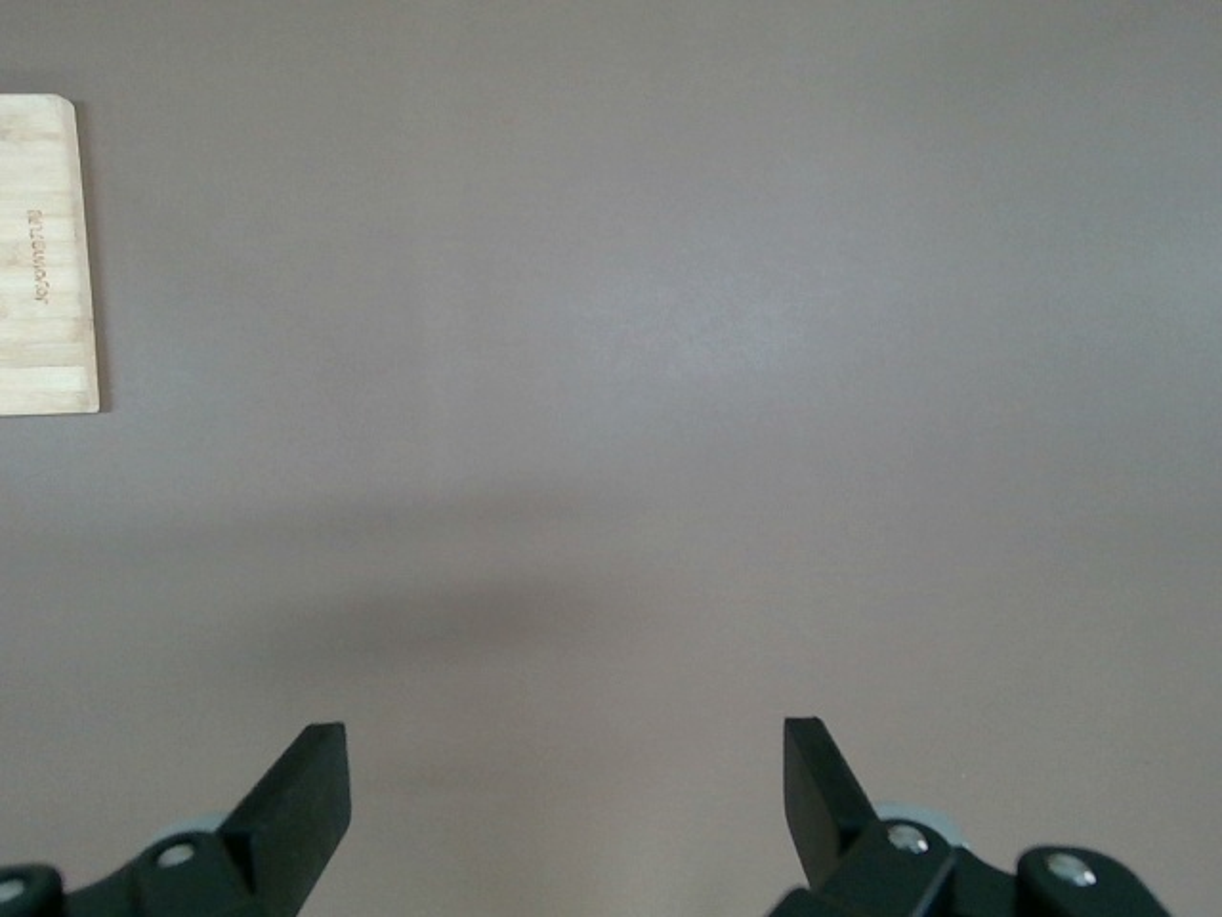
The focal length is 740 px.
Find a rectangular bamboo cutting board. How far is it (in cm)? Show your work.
Location: (48, 358)
Endpoints: (49, 96), (49, 413)
Apparent size = 413 - 96 = 317 px
True size ~ 23.9 cm
Depth = focal length * true size / apparent size = 740 * 23.9 / 317 = 55.8 cm
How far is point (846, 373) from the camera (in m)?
0.597
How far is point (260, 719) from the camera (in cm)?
60.6
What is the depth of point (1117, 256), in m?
0.594
